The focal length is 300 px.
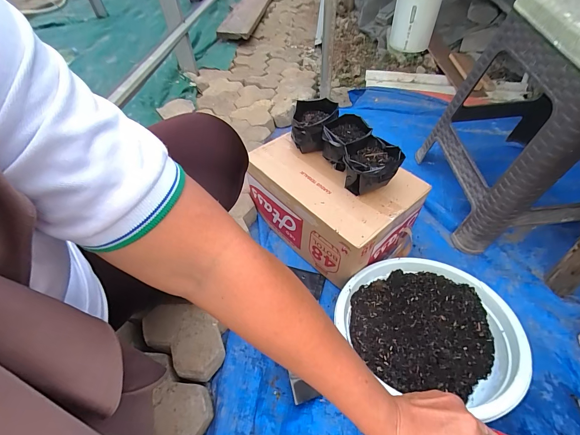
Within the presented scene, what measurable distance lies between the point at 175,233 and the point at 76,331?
0.259ft

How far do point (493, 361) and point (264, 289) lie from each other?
0.526 m

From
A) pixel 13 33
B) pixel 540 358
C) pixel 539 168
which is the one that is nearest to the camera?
pixel 13 33

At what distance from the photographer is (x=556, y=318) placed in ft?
1.953

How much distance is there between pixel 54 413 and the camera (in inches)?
6.74

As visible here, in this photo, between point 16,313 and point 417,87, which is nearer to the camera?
point 16,313

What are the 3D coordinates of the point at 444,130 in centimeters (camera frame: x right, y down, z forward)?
(40.2, -22.8, 74.8)

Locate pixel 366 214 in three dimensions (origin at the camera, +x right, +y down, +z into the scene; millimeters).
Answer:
(155, -8, 595)

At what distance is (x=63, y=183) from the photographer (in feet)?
0.527

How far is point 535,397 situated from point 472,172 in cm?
45.4

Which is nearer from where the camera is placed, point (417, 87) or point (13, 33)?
point (13, 33)

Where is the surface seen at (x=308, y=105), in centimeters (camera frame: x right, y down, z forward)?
(4.8, -28.2, 73.8)

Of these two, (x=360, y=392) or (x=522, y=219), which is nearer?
(x=360, y=392)

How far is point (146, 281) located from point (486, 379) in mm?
580

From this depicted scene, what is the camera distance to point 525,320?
2.020 feet

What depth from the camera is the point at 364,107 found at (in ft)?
3.590

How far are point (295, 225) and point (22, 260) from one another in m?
0.538

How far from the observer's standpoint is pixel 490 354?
20.86 inches

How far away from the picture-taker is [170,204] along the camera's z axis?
0.196m

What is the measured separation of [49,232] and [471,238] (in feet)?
2.553

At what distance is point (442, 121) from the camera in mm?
743

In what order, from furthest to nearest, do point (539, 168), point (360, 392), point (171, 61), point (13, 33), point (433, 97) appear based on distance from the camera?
point (171, 61) → point (433, 97) → point (539, 168) → point (360, 392) → point (13, 33)

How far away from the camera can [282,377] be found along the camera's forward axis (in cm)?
58.8
